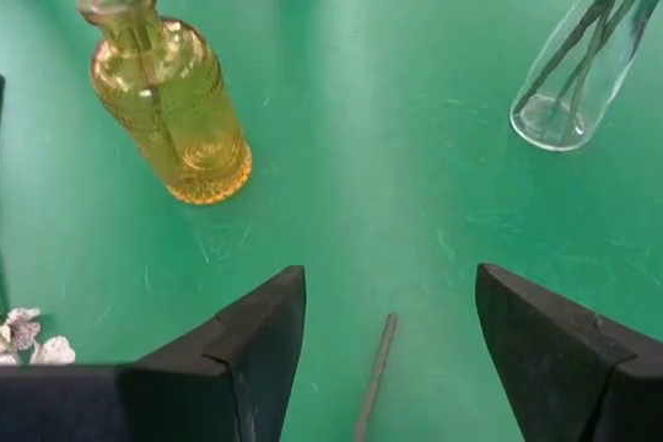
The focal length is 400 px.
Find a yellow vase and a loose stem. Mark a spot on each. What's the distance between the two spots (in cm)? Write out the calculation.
Yellow vase: at (174, 113), depth ~ 20.5 cm
Loose stem: at (377, 373), depth ~ 20.9 cm
Offset in the image plane ~ 17.2 cm
Depth offset = 20.9 - 20.5 = 0.4 cm
Total distance = sqrt(offset in the image plane**2 + depth offset**2) = sqrt(17.2**2 + 0.4**2) = 17.2 cm
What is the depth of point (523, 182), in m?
0.269
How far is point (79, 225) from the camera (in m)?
0.265
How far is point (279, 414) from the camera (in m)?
0.081
